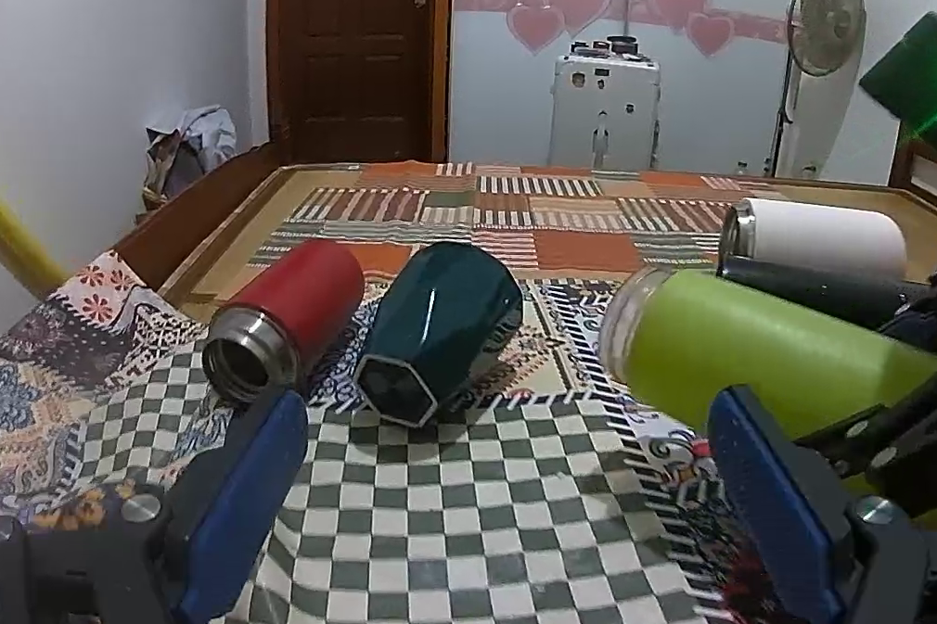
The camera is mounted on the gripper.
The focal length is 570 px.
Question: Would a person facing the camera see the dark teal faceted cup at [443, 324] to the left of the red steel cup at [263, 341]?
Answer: Yes.

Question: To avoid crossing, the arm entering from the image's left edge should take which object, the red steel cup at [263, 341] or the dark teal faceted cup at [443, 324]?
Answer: The red steel cup.

